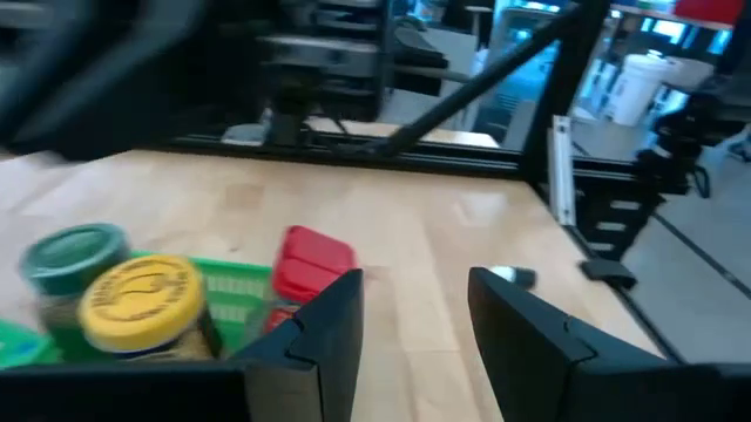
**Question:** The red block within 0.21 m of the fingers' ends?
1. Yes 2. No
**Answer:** 1.

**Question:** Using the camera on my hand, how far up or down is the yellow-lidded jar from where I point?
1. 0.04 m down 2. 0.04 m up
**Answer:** 1.

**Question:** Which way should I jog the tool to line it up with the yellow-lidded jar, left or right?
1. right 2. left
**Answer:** 2.

